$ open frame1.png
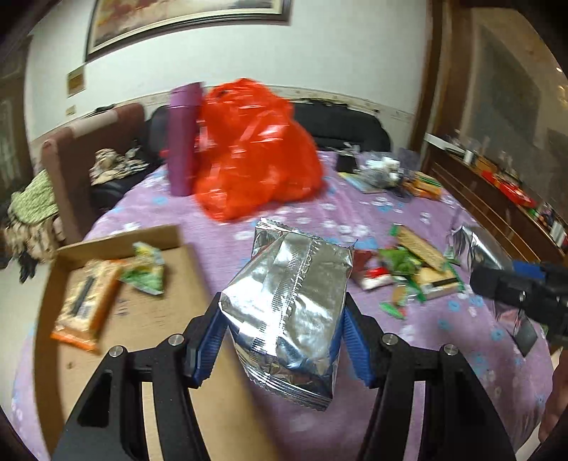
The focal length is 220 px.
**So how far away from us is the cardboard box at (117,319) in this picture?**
6.9 in

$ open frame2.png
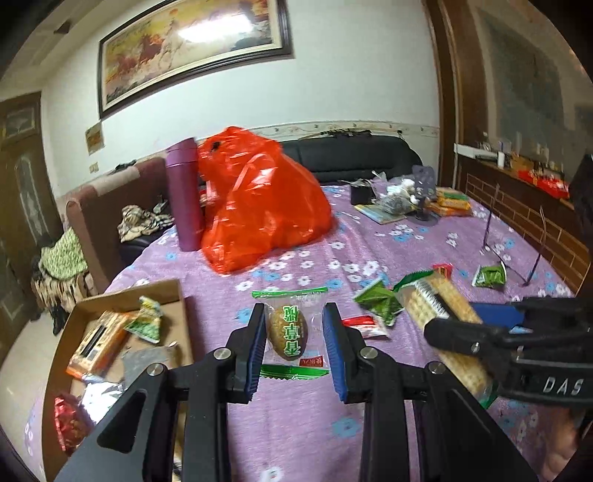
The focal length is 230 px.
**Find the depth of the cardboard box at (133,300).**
10.8 in

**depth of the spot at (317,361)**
4.0 in

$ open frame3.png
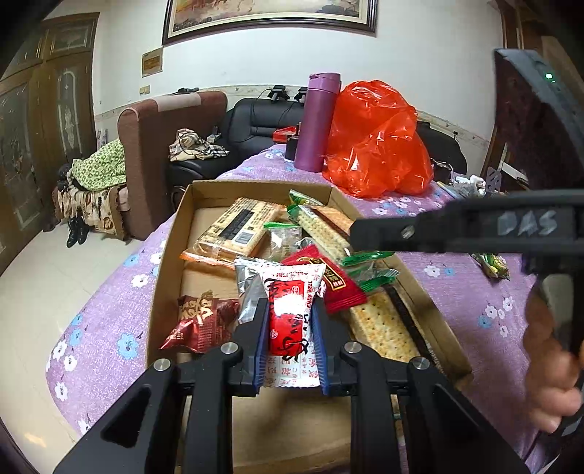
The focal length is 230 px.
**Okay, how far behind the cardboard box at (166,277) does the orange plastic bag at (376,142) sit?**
7.7 in

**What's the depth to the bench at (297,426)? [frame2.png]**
6.1 in

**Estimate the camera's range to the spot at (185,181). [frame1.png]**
15.0 in

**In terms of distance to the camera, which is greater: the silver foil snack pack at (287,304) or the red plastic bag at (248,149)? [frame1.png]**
the red plastic bag

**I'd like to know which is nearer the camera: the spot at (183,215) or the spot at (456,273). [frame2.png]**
the spot at (456,273)

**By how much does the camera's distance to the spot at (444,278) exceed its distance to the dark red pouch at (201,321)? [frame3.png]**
4.5 in

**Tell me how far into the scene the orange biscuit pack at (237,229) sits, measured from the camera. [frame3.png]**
8.7 in

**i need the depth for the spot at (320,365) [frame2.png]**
4.0 in

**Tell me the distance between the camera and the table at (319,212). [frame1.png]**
15.3 in

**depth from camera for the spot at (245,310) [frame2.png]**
11.4 in

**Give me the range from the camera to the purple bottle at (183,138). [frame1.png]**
13.4 in

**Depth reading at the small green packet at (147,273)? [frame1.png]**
8.4 in

